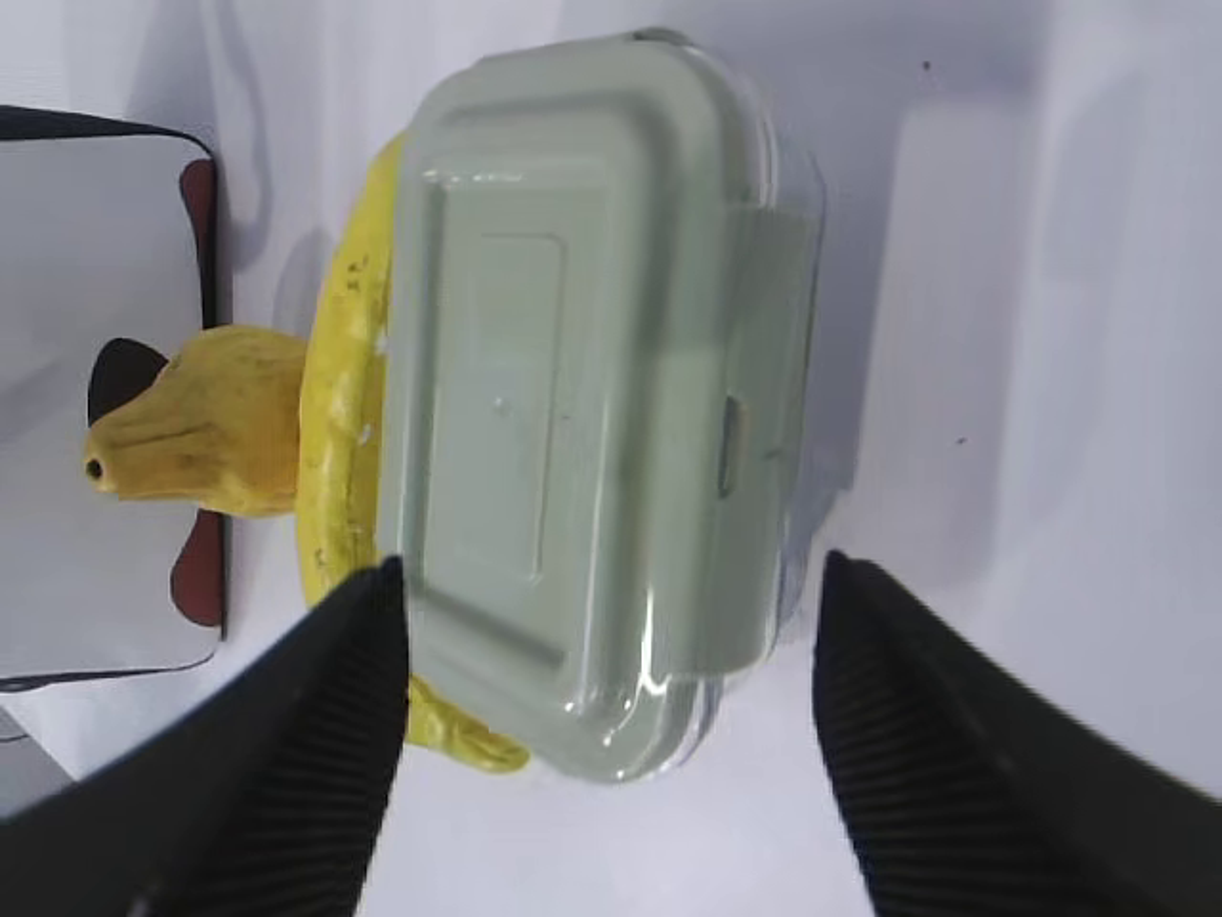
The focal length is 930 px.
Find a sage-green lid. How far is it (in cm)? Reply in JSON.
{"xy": [600, 310], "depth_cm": 17.5}
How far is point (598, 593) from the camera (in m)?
0.179
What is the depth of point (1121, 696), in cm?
17.4
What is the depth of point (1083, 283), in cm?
17.4
